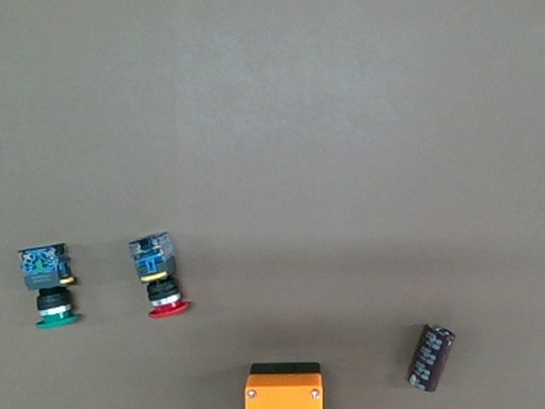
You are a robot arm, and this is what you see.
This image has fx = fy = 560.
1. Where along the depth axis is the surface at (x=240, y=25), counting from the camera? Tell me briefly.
From where the picture was taken, the surface at (x=240, y=25) is about 21 inches away.
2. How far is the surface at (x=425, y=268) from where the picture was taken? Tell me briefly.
The surface at (x=425, y=268) has a depth from the camera of 22 inches.
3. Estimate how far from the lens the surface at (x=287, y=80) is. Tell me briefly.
The z-distance from the camera to the surface at (x=287, y=80) is 22 inches.
